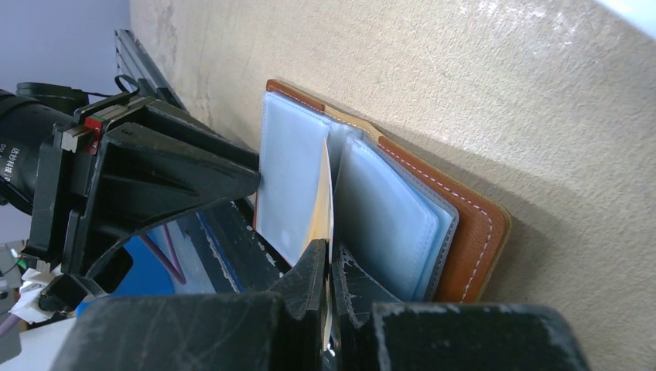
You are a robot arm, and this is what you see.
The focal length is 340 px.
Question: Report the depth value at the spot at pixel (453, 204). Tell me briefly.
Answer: From where the picture was taken, the spot at pixel (453, 204) is about 10.6 cm away.

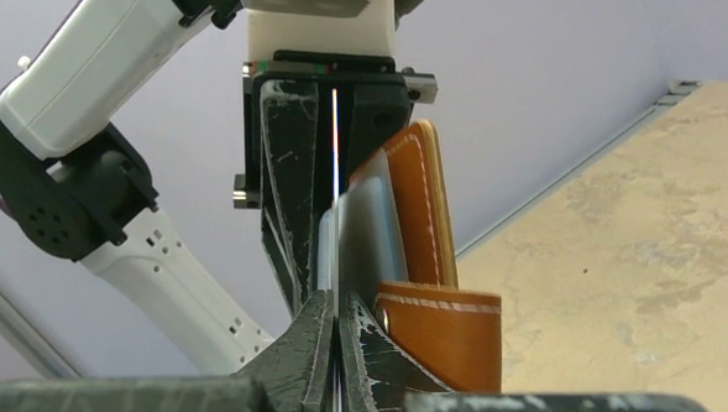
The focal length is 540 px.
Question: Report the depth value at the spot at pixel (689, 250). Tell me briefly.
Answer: From where the picture was taken, the spot at pixel (689, 250) is about 57.1 cm away.

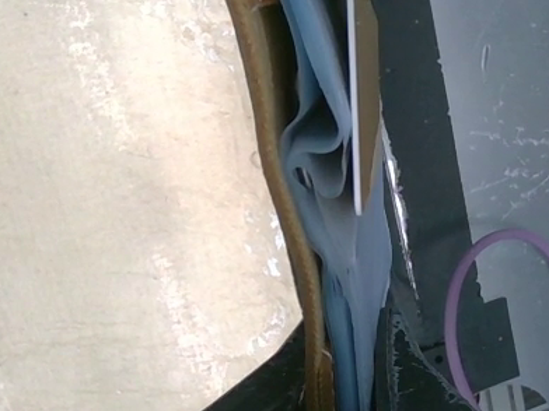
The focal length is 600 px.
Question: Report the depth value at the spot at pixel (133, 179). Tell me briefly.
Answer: From where the picture was taken, the spot at pixel (133, 179) is about 38.0 cm away.

